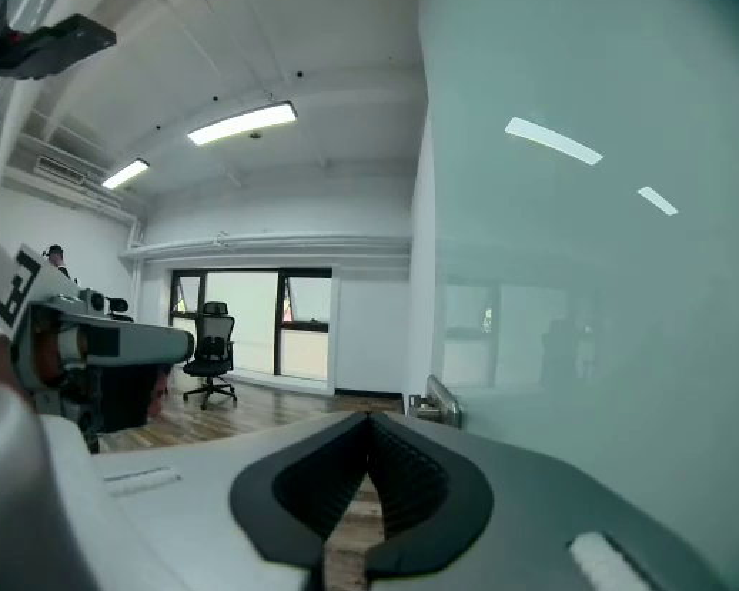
Taking depth into account, the point at (217, 260) and the point at (223, 219) are 0.63 metres apart.
The actual distance between the point at (270, 261) and the point at (390, 150) is close to 2.13 metres.
The point at (390, 150) lies at roughly 2.40 metres from the camera.
In the real scene, the point at (251, 366) and the point at (343, 333) are separated by 1.59 metres, point to point.
The estimated depth of the point at (270, 261) from the camera is 2.81 metres.
The range from the camera to the point at (223, 219) is 2.75 metres.
The camera depth at the point at (251, 366) is 2.92 metres.
